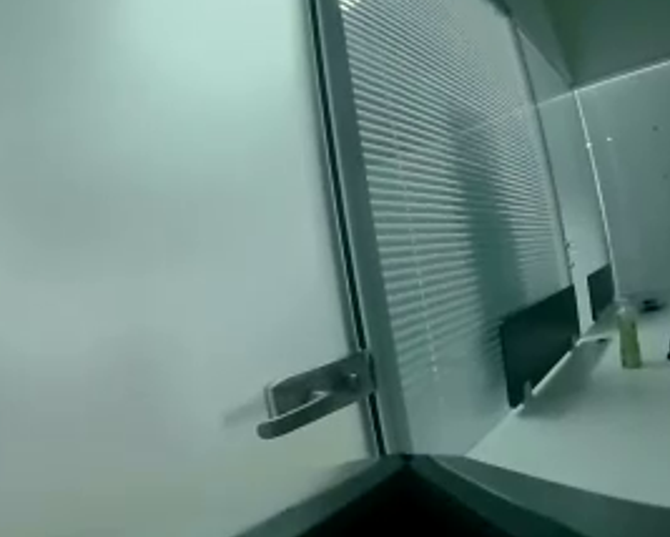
farther target (point (503,38), point (237,415)) ... point (503,38)
point (626,452) rearward offset from point (104,224) ... 15.6 cm
point (593,43) distance to camera ... 207.7 cm
